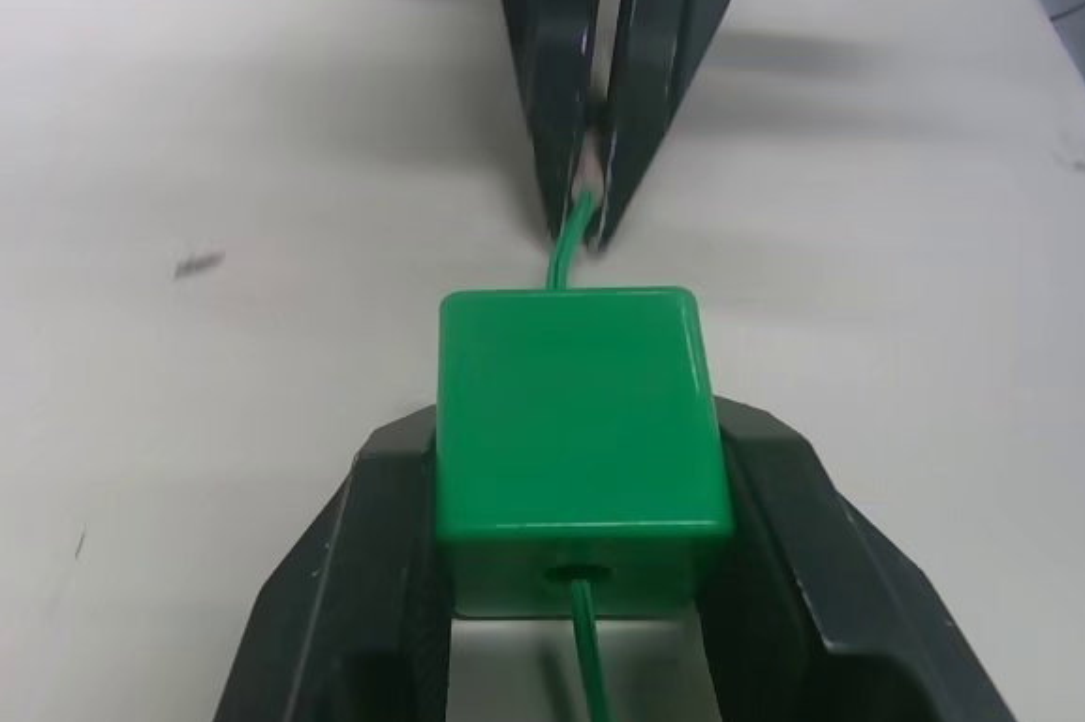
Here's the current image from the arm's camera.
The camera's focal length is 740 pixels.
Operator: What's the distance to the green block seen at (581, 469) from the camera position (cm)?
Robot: About 7 centimeters
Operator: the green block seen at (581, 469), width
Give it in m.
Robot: About 0.03 meters
